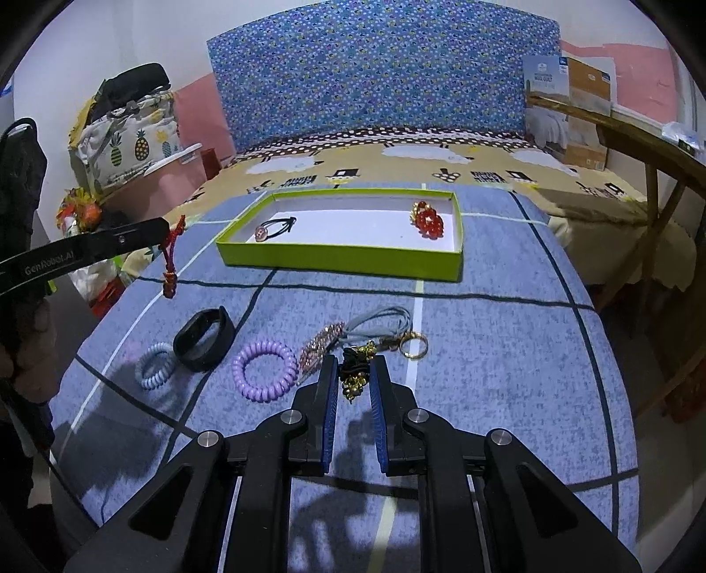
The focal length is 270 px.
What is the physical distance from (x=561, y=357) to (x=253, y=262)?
323 mm

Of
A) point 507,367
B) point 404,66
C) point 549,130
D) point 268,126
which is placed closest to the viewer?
point 507,367

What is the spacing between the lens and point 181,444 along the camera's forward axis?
145mm

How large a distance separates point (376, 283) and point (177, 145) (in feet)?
4.102

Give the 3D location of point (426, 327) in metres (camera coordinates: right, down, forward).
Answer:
(0.059, 0.025, 0.208)

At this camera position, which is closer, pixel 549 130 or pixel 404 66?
pixel 549 130

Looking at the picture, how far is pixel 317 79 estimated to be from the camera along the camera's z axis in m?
1.065

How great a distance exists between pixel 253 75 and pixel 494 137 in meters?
1.330

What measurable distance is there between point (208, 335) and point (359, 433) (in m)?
0.167

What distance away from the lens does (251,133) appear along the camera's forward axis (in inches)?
51.06

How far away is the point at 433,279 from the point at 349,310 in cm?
8.6

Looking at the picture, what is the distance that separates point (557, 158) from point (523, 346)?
47.95 inches

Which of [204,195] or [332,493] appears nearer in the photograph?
[332,493]

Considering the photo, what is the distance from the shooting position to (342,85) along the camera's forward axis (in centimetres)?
108.0

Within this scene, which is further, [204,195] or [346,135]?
[346,135]

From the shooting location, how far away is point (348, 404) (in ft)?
0.550

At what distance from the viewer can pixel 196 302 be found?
0.268 meters

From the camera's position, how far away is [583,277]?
0.506m

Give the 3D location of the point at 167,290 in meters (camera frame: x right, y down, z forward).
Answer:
(-0.138, -0.004, 0.170)

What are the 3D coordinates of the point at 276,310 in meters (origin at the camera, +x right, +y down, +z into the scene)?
(-0.068, 0.014, 0.241)

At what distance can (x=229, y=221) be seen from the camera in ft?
1.412

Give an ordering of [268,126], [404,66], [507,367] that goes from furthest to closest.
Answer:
[268,126] > [404,66] > [507,367]

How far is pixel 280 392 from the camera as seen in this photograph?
0.176 m
